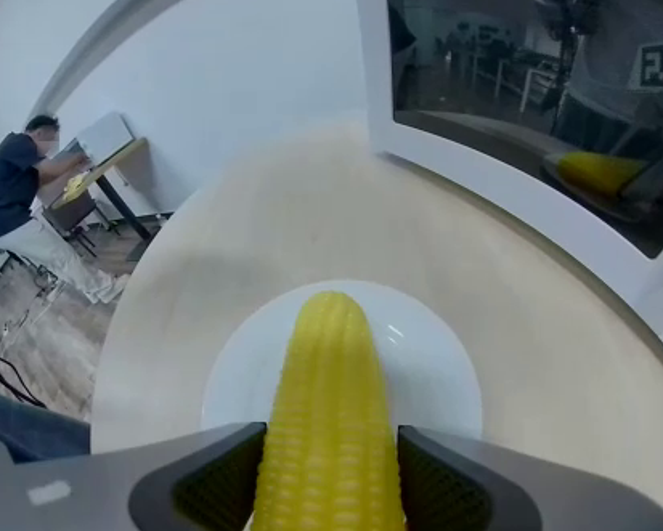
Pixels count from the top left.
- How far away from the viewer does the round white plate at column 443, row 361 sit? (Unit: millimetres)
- 118 millimetres.
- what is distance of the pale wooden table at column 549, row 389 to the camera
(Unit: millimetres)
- 102 millimetres.
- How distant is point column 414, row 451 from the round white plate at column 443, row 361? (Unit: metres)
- 0.057 metres.
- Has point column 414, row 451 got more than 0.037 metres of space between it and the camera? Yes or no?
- Yes.
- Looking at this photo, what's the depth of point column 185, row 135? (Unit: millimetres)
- 1314 millimetres.
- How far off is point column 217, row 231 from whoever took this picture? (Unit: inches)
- 10.2 inches.
